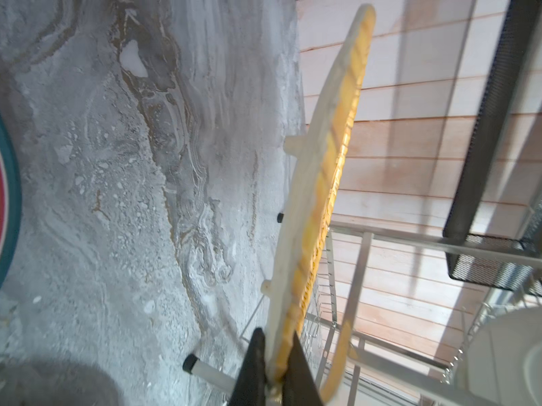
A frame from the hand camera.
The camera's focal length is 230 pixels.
1. By what amount is point (311, 89) deeper than point (74, 99)? Use meters. No need to be exact. Number only.
0.30
2. From the camera, how far is point (326, 34)? Use meters. No need to be exact. Number only.
0.38
3. Can you tell how far point (412, 323) is from the camera? Use meters. No need to be exact. Number only.
0.62
4. Report the depth value at point (68, 110). Use meters. No need to be exact. Number only.
0.14
5. Distance of point (127, 84) from the lens? Use meters. No need to be exact. Number only.
0.16
6. 0.1 m — is point (170, 191) closer than that to the camera? Reply YES or NO.
NO.
